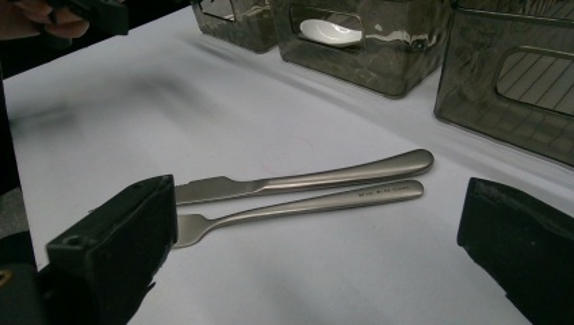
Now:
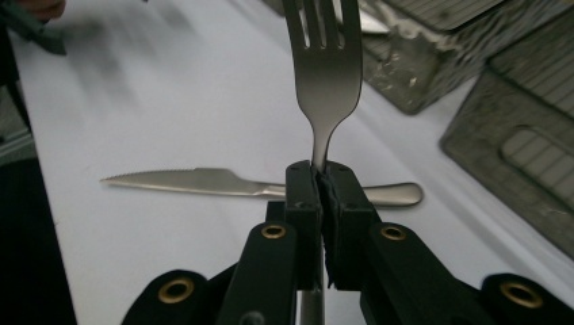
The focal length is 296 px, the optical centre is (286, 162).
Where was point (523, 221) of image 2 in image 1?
[549, 161]
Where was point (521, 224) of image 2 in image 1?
[549, 163]
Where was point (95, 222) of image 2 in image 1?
hidden
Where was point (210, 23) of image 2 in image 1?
[195, 71]
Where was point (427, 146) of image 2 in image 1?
[423, 119]
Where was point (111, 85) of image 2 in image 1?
[102, 133]
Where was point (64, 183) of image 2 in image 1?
[49, 224]
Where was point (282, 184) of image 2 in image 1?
[281, 177]
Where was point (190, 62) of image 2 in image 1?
[178, 102]
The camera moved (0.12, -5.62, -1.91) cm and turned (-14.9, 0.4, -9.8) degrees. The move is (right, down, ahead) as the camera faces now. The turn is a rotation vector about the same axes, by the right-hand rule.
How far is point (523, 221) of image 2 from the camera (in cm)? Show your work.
Match in image 1: (549, 161)
Lens distortion: small
With the camera's turn undone = (549, 161) rotated by (14.9, -0.4, 9.8) degrees = (552, 129)
Parallax in y = 129 − 221 = -92 px
Pixels from centre = 129 − 162 = -33 px
Depth = (focal length × move down − pixels from centre × move ahead) ÷ parallax = (296 × (-5.62) − (-33) × (-1.91)) ÷ (-92) = (-1663.52 − 63.03) ÷ (-92) = -1726.55 ÷ (-92) = 18.8 cm
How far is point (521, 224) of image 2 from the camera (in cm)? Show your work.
Match in image 1: (549, 163)
Lens distortion: small
With the camera's turn undone = (549, 163) rotated by (14.9, -0.4, 9.8) degrees = (551, 131)
Parallax in y = 131 − 224 = -93 px
Pixels from centre = 131 − 162 = -31 px
Depth = (focal length × move down − pixels from centre × move ahead) ÷ parallax = (296 × (-5.62) − (-31) × (-1.91)) ÷ (-93) = (-1663.52 − 59.21) ÷ (-93) = -1722.73 ÷ (-93) = 18.5 cm
